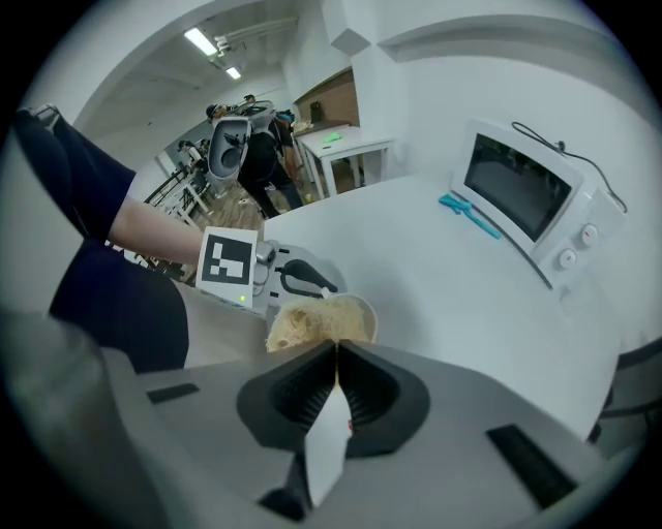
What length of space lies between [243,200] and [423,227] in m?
3.030

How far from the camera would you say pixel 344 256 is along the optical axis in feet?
1.166

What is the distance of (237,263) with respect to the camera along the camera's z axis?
0.151m

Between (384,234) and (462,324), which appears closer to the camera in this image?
(462,324)

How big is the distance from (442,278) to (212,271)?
37.0 centimetres

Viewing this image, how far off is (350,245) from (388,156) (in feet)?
3.335

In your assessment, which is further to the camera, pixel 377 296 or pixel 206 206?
pixel 206 206

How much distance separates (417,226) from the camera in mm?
368

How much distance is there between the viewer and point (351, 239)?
1.261 ft

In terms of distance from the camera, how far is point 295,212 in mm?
503

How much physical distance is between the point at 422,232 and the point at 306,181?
232.8cm

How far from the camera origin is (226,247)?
14.7 cm

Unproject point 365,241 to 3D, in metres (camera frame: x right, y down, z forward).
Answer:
(0.074, -0.051, 0.371)

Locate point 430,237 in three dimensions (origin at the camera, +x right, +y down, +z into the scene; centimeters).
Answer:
(23.2, -6.1, 34.1)

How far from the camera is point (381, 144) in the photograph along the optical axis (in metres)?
0.883

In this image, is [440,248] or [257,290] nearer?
[257,290]

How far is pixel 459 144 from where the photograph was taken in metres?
0.594
